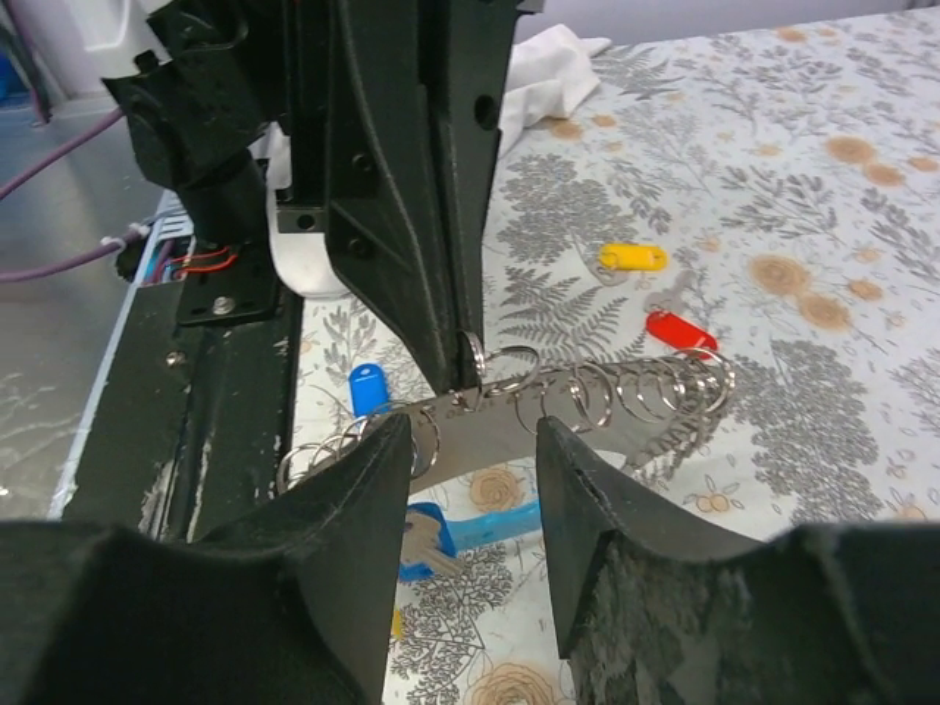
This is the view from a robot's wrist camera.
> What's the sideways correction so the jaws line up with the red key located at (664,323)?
right 122mm
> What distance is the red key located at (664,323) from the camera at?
371mm
